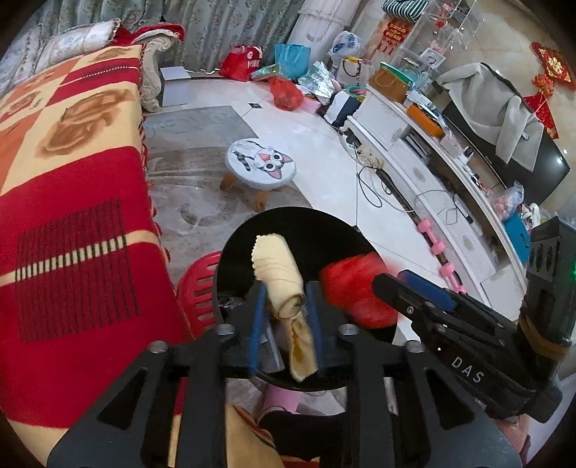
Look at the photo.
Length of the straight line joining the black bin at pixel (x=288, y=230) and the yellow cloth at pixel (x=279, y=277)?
approx 14.9 cm
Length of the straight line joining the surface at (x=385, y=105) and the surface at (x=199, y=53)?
approx 161.0 cm
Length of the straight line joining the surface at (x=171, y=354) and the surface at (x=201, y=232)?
approx 69.6 cm
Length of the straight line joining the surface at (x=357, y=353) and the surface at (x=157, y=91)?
approx 141.4 cm
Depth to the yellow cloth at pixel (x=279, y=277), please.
12.2 cm, roughly.
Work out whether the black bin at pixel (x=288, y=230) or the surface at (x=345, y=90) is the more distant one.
I think the surface at (x=345, y=90).
